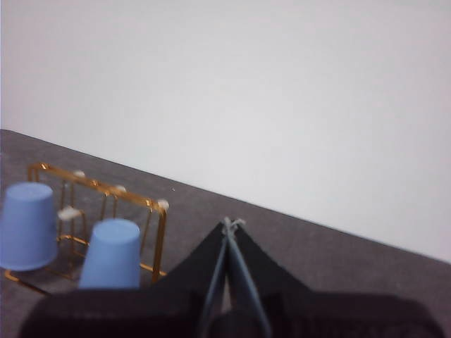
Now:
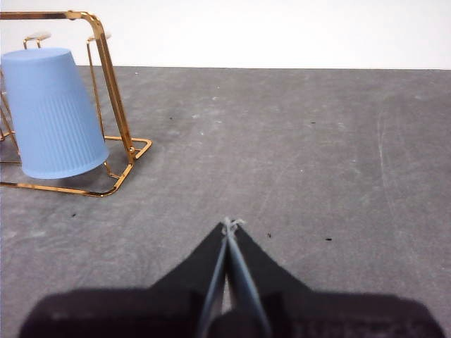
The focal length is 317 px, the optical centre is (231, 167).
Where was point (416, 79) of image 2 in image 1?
[403, 264]
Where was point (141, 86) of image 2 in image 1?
[174, 207]
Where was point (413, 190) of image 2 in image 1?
out of view
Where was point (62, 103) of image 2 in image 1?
[122, 270]
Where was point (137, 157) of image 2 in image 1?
hidden
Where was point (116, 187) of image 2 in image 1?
hidden
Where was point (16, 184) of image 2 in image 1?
hidden
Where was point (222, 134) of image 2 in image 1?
hidden
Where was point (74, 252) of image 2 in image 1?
out of view
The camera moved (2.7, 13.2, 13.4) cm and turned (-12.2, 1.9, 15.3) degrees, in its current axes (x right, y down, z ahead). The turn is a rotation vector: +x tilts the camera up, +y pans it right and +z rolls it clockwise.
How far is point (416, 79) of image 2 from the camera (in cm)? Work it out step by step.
Match in image 1: (403, 264)
Lens distortion: small
Corrected for the turn = (403, 264) rotated by (12.2, -1.9, -15.3) degrees = (395, 149)
Parallax in y = 149 - 79 = 70 px
Pixels from centre = 149 - 167 = -18 px
Depth = (focal length * move down - pixels from centre * move ahead) / parallax = (317 * 13.2 - (-18) * 13.4) / 70 = (4184.4 - (-241.2)) / 70 = 4425.6 / 70 = 63.2 cm
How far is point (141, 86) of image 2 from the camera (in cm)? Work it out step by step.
Match in image 1: (174, 207)
Lens distortion: small
Corrected for the turn = (174, 207) rotated by (12.2, -1.9, -15.3) degrees = (167, 155)
Parallax in y = 155 - 86 = 69 px
Pixels from centre = 155 - 167 = -12 px
Depth = (focal length * move down - pixels from centre * move ahead) / parallax = (317 * 13.2 - (-12) * 13.4) / 69 = (4184.4 - (-160.8)) / 69 = 4345.2 / 69 = 63.0 cm
